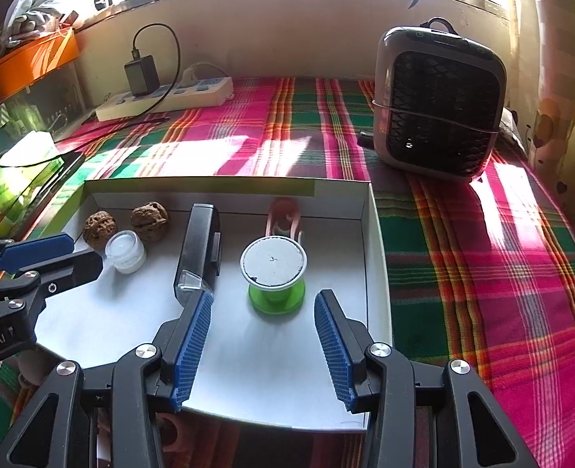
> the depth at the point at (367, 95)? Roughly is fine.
About 0.39 m
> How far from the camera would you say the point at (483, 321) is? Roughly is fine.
About 0.14 m
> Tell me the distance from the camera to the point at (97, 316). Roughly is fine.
About 0.15 m
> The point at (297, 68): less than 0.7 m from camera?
Yes
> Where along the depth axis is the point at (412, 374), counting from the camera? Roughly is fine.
About 0.07 m
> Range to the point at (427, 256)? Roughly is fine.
About 0.18 m
